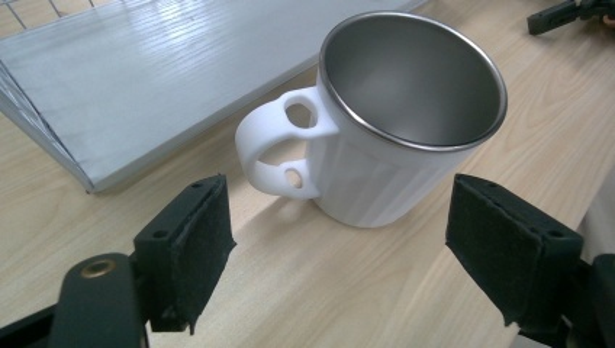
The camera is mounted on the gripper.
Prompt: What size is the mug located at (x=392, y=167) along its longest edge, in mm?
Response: about 121 mm

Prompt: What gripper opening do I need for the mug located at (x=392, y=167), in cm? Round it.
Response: about 8 cm

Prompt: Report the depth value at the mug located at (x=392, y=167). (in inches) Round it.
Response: about 5 in

